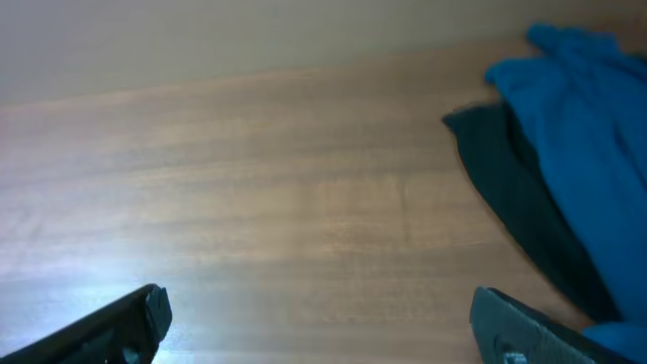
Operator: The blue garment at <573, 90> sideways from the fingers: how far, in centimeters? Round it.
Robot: Estimate: 30 centimeters to the right.
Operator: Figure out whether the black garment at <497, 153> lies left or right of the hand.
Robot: I'd say right.
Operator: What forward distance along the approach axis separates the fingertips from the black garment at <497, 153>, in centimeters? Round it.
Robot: The black garment at <497, 153>: 27 centimeters.
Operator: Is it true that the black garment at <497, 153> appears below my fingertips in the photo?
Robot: No.
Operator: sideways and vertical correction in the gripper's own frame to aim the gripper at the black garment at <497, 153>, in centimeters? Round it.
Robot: It's 19 centimeters to the right and 5 centimeters down in the gripper's frame.
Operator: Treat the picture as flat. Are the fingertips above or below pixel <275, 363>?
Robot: The fingertips appear above pixel <275, 363> in the picture.
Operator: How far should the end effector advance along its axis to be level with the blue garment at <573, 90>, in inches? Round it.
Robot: Around 13 inches to go.
